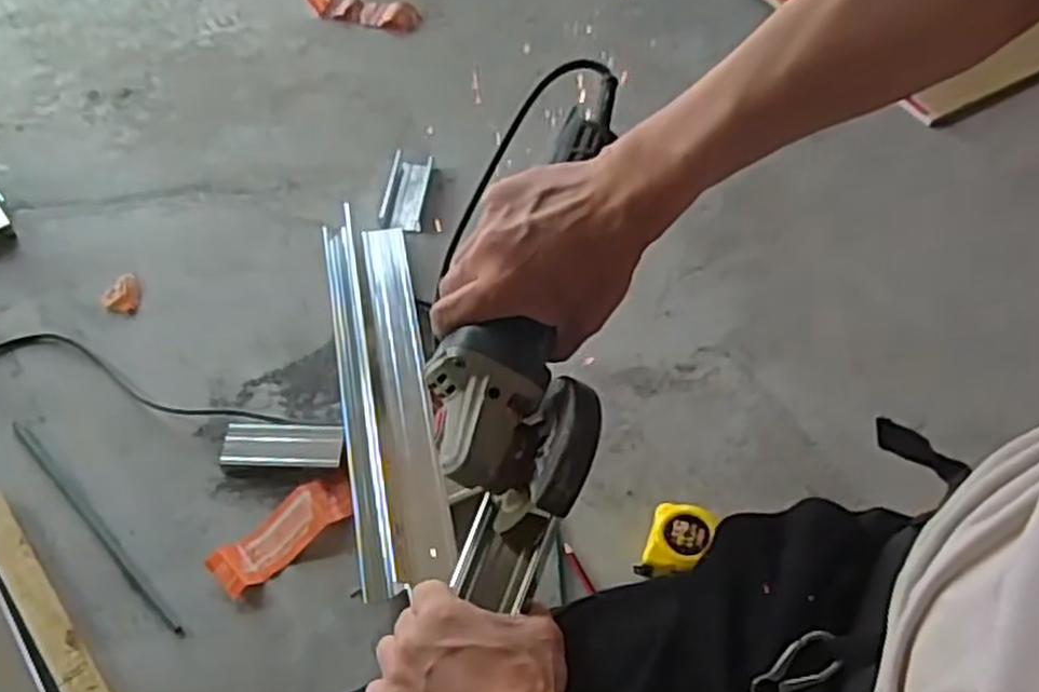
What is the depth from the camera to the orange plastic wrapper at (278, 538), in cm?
81.9
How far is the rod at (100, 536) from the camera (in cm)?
82.7
